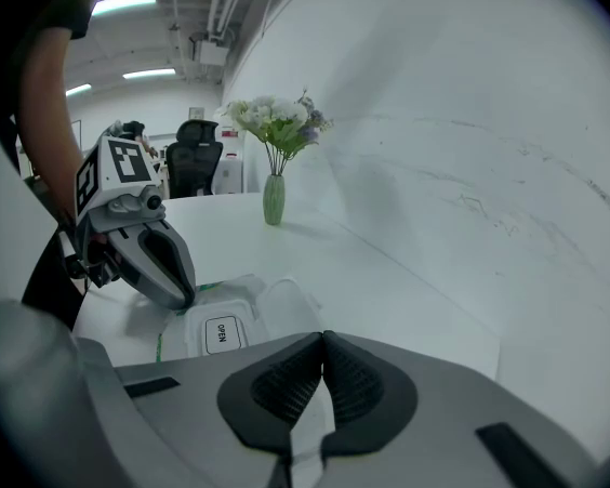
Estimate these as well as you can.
What is the distance between the camera and pixel (403, 331)?
[a] 8.0 inches
[b] 12.1 inches
[c] 5.3 inches
-> [a]
What is the distance between the camera and pixel (233, 174)?
[a] 289.2 inches
[b] 65.5 inches
[c] 137.6 inches
-> [b]
What is the distance between the camera and pixel (414, 291)?
[a] 11.1 inches
[b] 3.6 inches
[c] 6.3 inches
-> [a]
What is the distance between the camera and pixel (266, 182)?
[a] 16.3 inches
[b] 28.5 inches
[c] 86.4 inches
[d] 49.6 inches
-> [a]
What is the distance between the camera and pixel (266, 295)?
[a] 2.4 inches
[b] 4.3 inches
[c] 7.7 inches
-> [c]
What is the distance between the camera and pixel (413, 317)?
[a] 32.2 inches
[b] 4.7 inches
[c] 8.9 inches
[d] 16.9 inches
-> [c]
